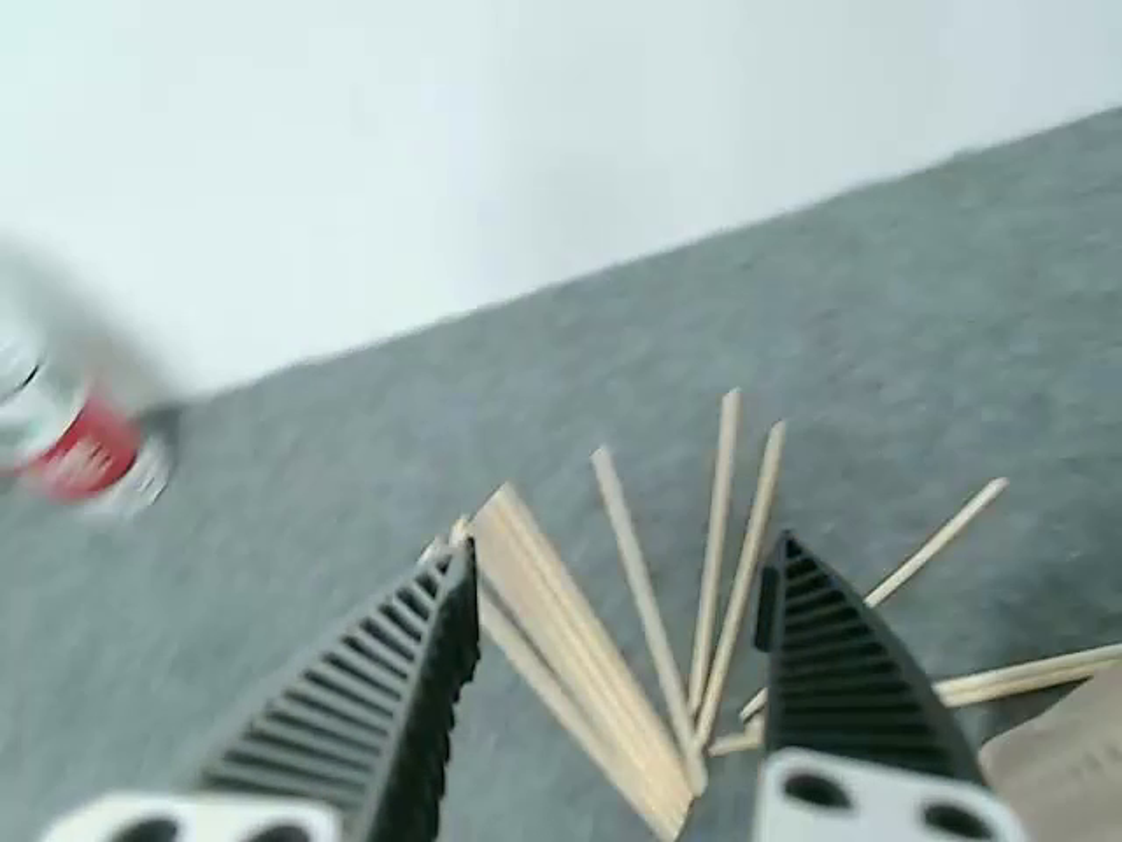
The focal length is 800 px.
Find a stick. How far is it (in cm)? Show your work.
Pixel: (609, 483)
Endpoints: (599, 450), (704, 790)
Size in pixels = √((704 − 599)² + (790 − 450)²) = 356 px
True size ≈ 17.8 cm
Depth = focal length × true size / size in pixels = 800 × 17.8 / 356 = 40.0 cm
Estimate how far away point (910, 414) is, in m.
0.446
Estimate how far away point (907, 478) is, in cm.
42.6
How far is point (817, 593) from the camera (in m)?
0.104
